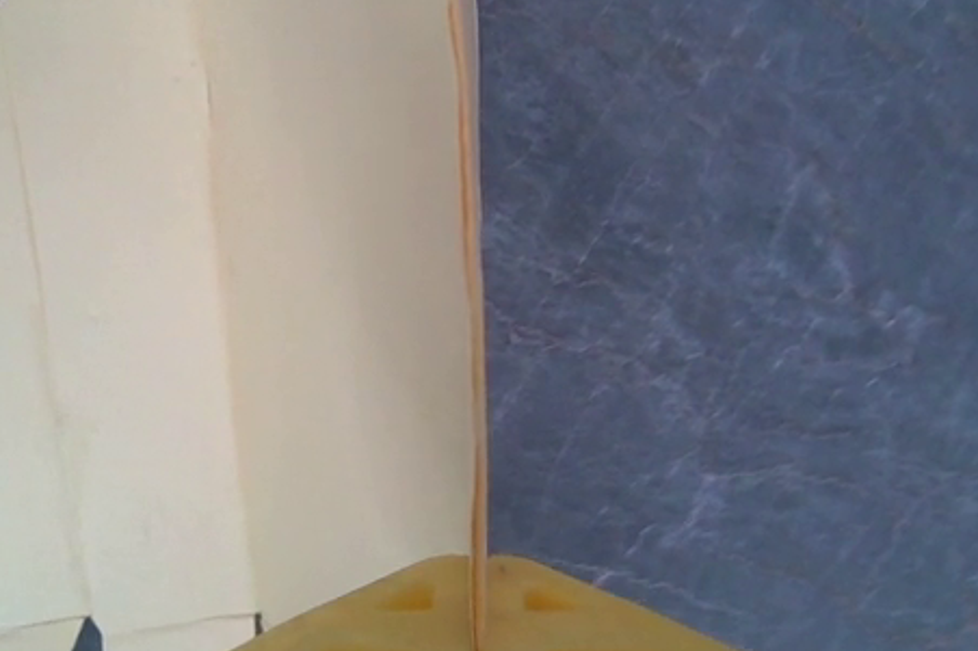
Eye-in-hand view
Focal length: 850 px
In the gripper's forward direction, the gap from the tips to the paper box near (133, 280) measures 4.0 in.
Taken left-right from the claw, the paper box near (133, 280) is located 3.1 in to the left.
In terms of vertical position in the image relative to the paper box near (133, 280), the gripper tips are further down.
